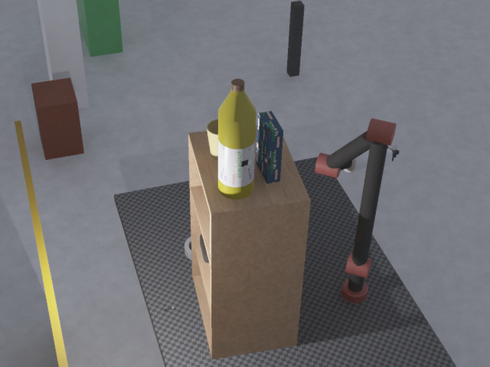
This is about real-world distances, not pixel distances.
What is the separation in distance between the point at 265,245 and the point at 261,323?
0.997 ft

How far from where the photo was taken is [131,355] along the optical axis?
10.172 ft

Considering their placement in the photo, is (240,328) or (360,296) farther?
(360,296)

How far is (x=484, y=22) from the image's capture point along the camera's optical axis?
16.996ft

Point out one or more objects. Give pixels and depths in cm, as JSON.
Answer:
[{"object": "box", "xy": [269, 147], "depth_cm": 196.9}]

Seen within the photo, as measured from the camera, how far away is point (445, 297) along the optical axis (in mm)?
3364

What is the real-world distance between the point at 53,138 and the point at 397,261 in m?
1.73

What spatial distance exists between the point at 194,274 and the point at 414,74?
102.00 inches

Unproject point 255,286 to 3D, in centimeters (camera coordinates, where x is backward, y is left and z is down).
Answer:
(-215.4, -2.7, 27.2)

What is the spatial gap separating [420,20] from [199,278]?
3221 mm

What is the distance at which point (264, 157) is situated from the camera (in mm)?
2020

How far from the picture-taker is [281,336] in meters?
2.31

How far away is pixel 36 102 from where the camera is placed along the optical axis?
3831 mm

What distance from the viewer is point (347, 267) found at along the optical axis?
2415 mm

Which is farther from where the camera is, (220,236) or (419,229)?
(419,229)

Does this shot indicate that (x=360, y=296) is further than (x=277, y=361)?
Yes

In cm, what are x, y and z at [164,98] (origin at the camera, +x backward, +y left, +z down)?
(-444.4, 44.0, -46.5)

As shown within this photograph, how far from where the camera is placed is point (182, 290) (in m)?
2.51
